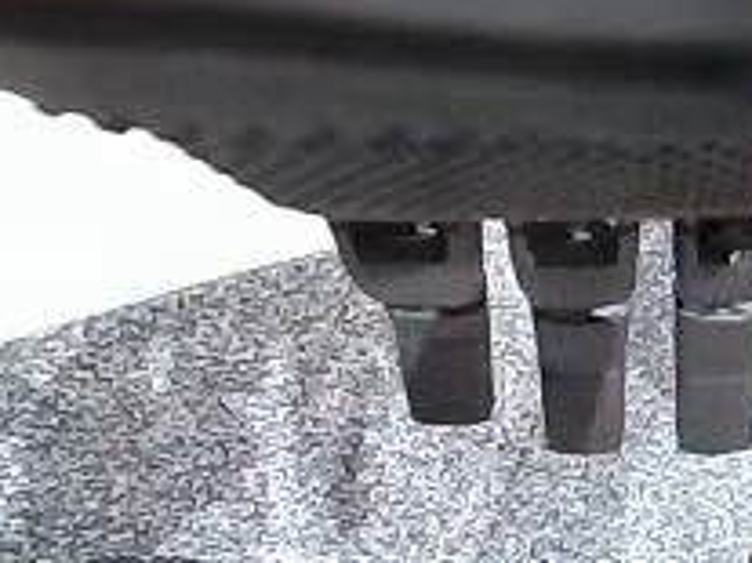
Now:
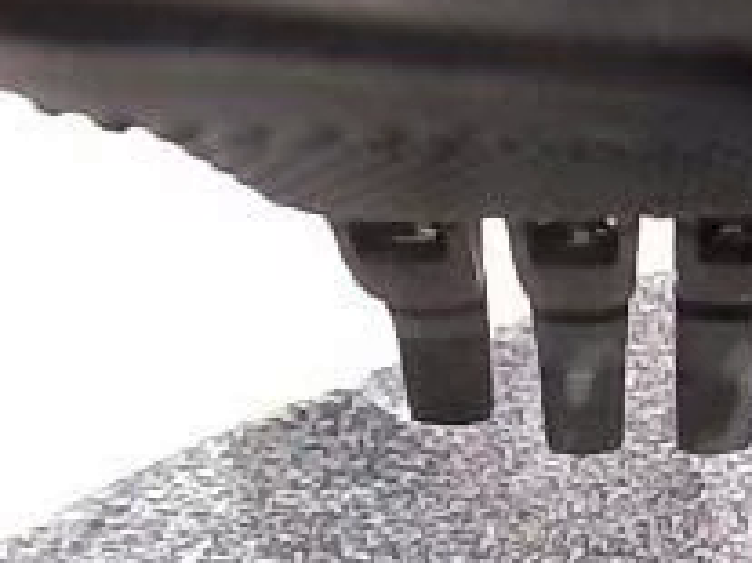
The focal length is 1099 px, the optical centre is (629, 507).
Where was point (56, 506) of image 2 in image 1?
out of view
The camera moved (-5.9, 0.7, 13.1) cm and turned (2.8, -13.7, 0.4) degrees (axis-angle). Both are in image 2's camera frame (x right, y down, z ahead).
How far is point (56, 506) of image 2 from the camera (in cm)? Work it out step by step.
In image 1: out of view, so can't triangulate
Depth ~ 47.2 cm
